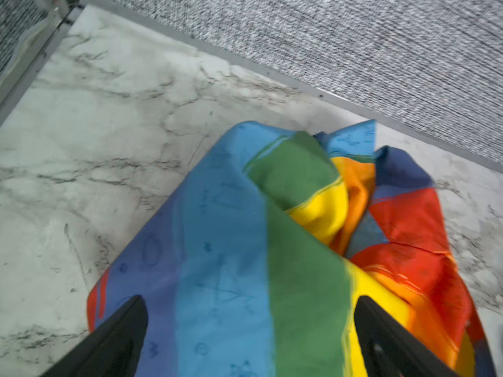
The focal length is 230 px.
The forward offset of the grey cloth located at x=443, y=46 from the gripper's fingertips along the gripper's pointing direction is 272 mm.
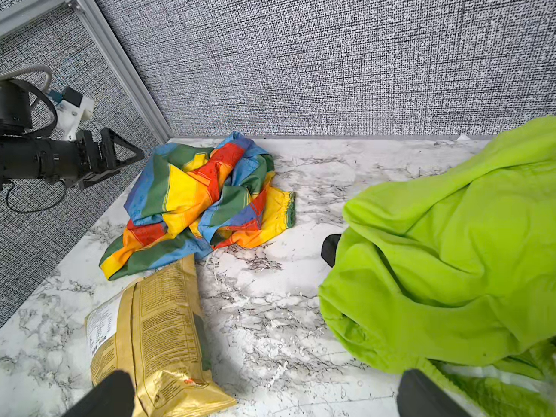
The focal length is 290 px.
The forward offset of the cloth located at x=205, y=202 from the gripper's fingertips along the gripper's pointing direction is 417 mm.
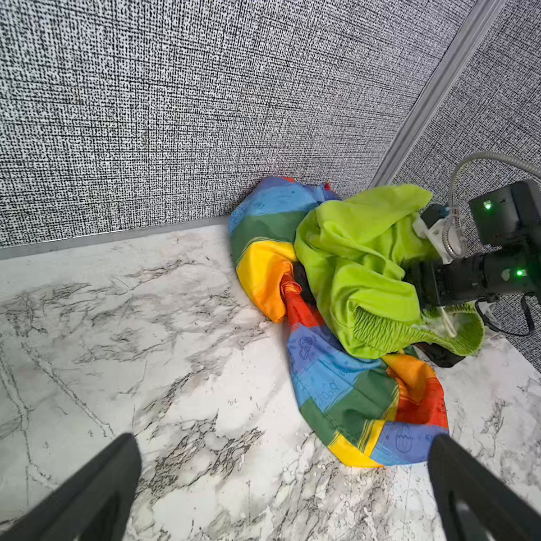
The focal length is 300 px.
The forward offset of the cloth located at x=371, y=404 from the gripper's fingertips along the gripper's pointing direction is 214 mm.
